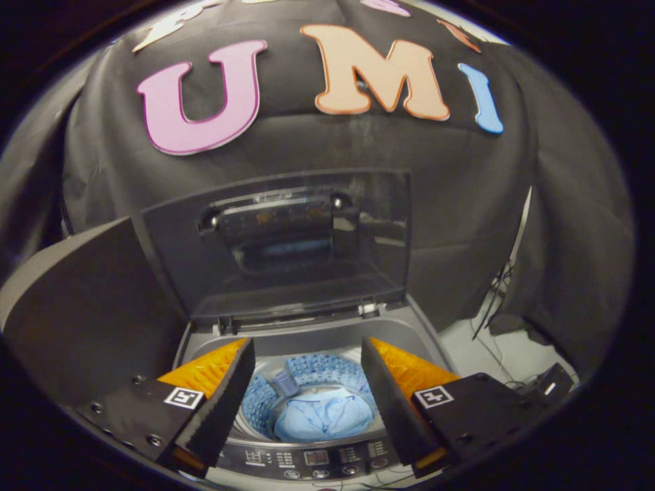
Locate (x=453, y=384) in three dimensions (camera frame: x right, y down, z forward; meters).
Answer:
(0.055, 0.066, 0.066)

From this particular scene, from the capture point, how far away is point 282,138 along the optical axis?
387 millimetres

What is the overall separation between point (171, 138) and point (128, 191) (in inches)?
7.09

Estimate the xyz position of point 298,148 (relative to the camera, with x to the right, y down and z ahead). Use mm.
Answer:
(-54, -222, 402)

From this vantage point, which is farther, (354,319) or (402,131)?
(402,131)

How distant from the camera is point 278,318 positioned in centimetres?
31.9

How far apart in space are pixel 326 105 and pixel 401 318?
1.522 ft

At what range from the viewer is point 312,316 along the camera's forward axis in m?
0.325

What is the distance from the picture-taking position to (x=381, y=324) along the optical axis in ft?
1.019

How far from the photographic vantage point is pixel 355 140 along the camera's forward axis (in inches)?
16.27

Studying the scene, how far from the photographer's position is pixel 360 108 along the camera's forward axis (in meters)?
0.377

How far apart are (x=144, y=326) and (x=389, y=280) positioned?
38.3 cm

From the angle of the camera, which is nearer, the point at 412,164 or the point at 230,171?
the point at 230,171

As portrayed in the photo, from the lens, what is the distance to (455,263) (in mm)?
630

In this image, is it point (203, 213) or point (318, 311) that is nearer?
point (203, 213)

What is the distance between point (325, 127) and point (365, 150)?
0.099m

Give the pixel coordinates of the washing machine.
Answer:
(309, 464)

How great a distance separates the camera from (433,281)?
0.643 m
